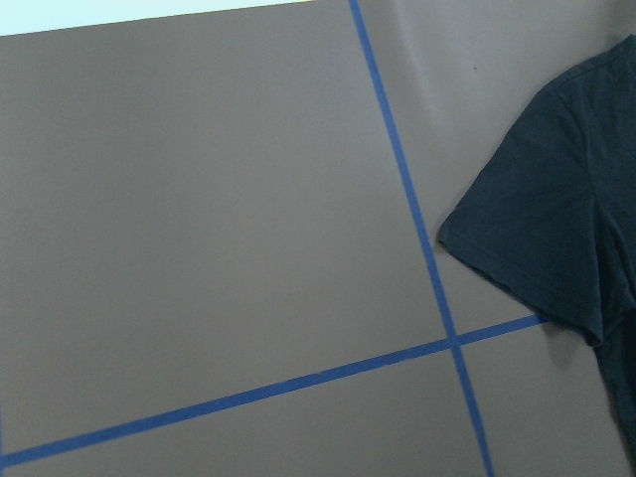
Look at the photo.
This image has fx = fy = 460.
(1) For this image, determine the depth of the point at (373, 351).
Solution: 43.2 centimetres
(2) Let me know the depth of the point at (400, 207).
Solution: 47.4 centimetres
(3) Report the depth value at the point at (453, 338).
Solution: 44.5 centimetres
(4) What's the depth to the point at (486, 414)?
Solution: 43.0 centimetres
